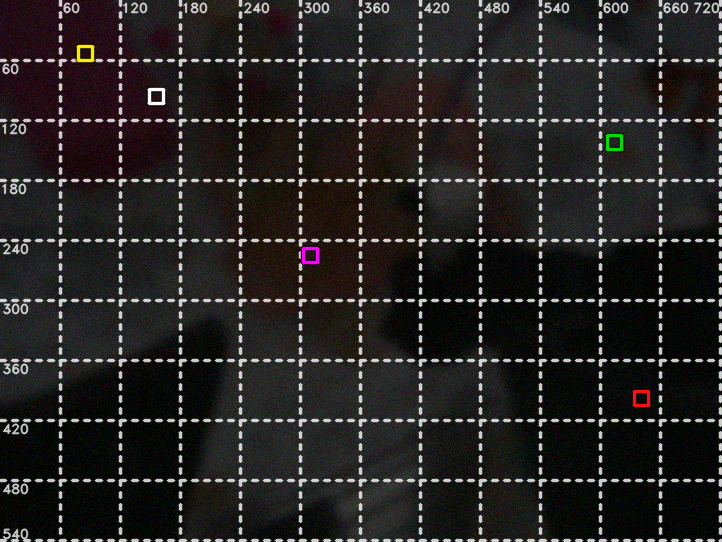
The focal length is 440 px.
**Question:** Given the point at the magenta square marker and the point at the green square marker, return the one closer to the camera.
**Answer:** It looks like the point at the magenta square marker is nearer.

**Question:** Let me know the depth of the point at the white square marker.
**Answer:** The camera is 46.7cm from the point at the white square marker.

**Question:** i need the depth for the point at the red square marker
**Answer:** 8.0cm.

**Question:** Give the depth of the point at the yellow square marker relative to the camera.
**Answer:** Its depth is about 43.4cm.

